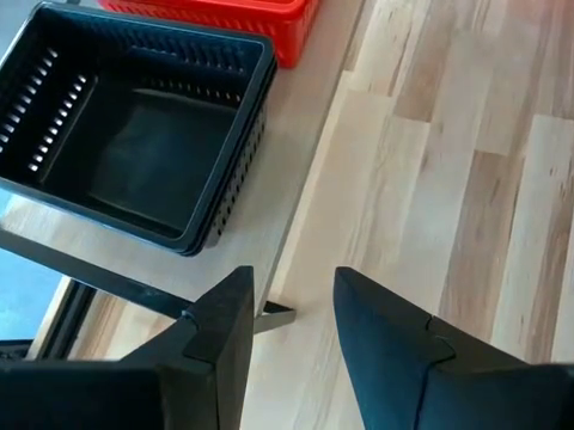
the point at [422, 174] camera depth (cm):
37.8
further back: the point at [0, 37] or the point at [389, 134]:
point at [0, 37]
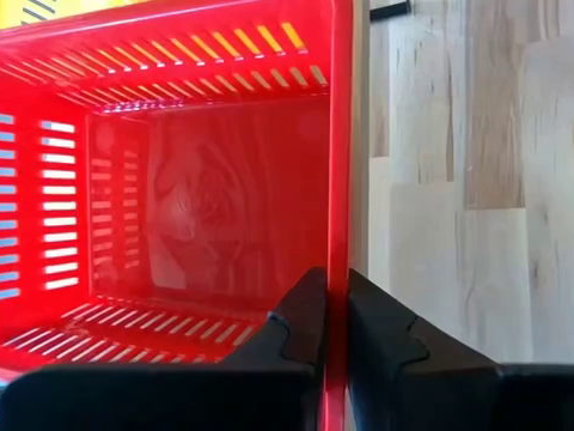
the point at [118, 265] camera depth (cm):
21.0
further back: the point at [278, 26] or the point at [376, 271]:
point at [376, 271]
